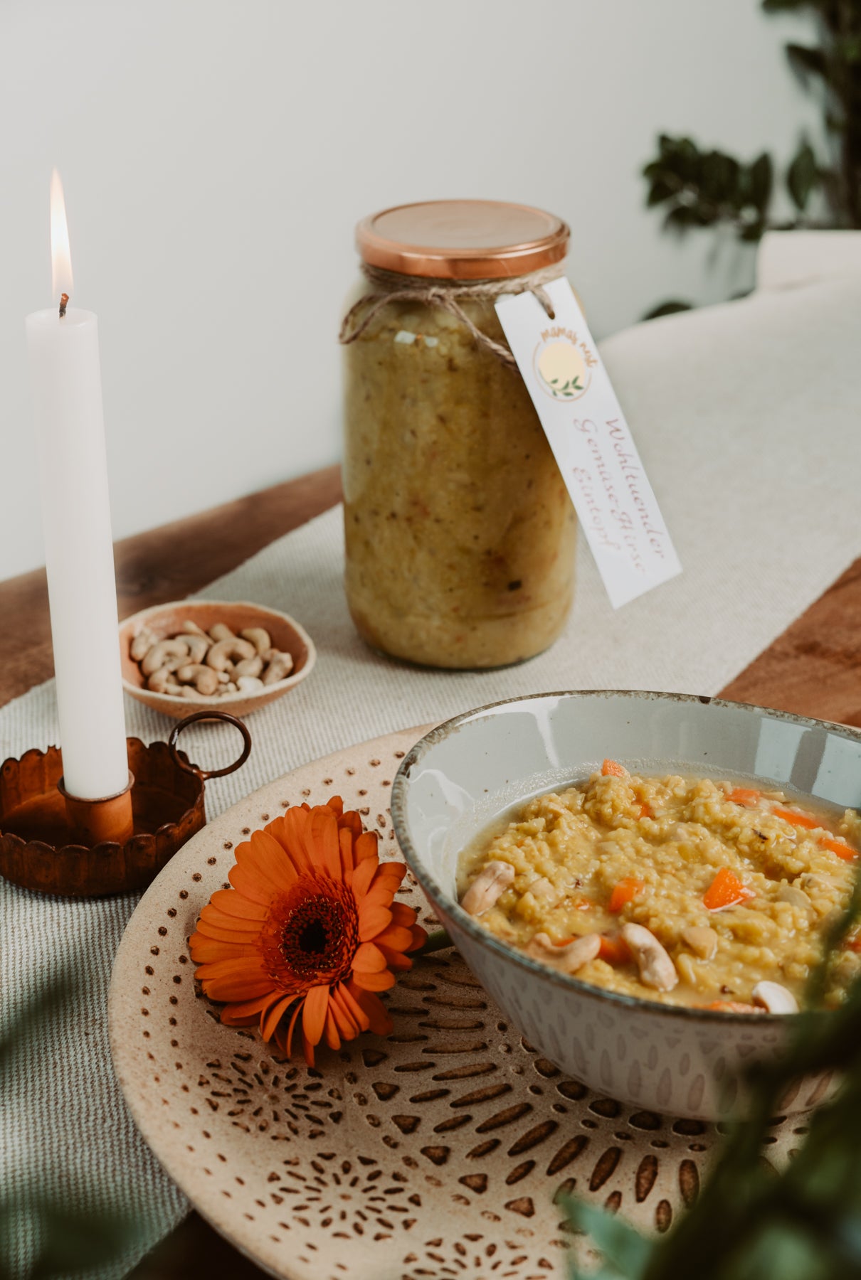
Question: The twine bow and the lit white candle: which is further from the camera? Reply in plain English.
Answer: I think the twine bow.

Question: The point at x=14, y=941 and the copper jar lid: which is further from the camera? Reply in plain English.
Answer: I think the copper jar lid.

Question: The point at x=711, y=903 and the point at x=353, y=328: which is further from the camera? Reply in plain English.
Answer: I think the point at x=353, y=328.

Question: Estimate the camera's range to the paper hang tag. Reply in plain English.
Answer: 707 mm, roughly.

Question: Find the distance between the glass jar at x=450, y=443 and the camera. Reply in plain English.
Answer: Around 692 mm.

